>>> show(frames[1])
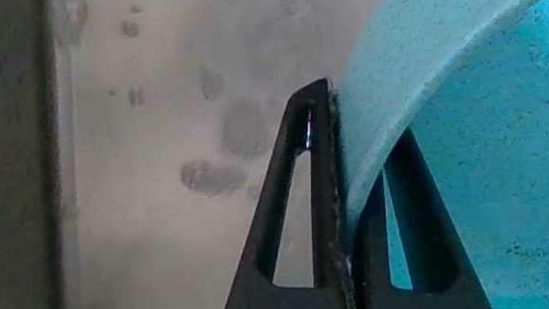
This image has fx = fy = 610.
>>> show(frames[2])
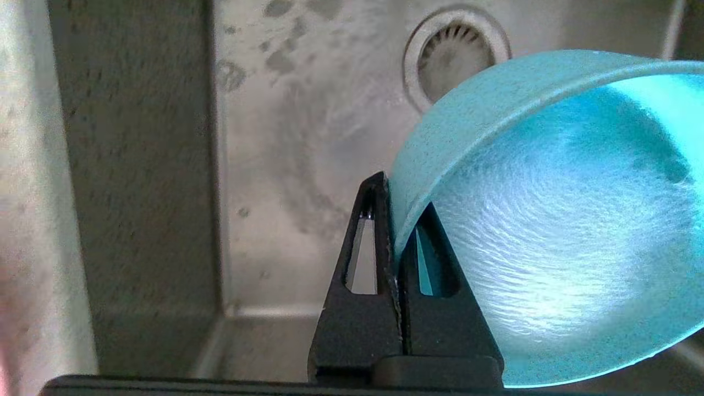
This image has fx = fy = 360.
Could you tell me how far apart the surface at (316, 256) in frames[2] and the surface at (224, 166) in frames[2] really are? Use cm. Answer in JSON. {"answer_cm": 13.2}
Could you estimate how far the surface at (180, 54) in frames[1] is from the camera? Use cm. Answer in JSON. {"answer_cm": 36.3}
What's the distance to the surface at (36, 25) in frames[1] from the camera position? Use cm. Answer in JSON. {"answer_cm": 33.5}
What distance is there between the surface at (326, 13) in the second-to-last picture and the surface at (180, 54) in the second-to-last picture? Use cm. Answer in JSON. {"answer_cm": 9.1}
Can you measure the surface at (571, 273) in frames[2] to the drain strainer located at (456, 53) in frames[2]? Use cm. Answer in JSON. {"answer_cm": 26.6}
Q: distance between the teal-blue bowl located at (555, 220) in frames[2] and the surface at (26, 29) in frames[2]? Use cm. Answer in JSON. {"answer_cm": 22.4}
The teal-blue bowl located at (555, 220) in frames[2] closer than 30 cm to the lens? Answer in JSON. {"answer": true}
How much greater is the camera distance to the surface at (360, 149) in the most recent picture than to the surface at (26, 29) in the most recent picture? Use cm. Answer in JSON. {"answer_cm": 24.8}
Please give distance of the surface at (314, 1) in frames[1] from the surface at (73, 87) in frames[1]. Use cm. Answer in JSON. {"answer_cm": 15.2}
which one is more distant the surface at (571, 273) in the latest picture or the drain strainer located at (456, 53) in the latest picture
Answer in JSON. {"answer": "drain strainer located at (456, 53) in the latest picture"}
